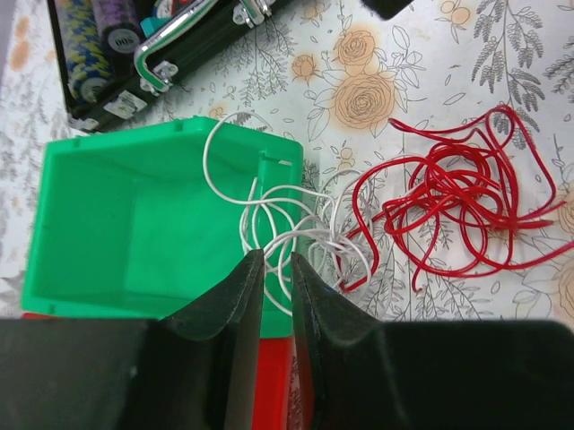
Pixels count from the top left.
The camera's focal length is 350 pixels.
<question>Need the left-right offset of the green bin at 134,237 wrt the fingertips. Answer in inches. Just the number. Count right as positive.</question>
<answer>-4.9</answer>
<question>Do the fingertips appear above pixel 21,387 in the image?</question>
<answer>yes</answer>
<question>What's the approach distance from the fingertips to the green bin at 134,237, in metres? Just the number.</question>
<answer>0.099</answer>
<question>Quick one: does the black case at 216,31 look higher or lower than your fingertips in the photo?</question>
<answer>higher</answer>
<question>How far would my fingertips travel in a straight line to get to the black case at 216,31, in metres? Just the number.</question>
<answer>0.205</answer>
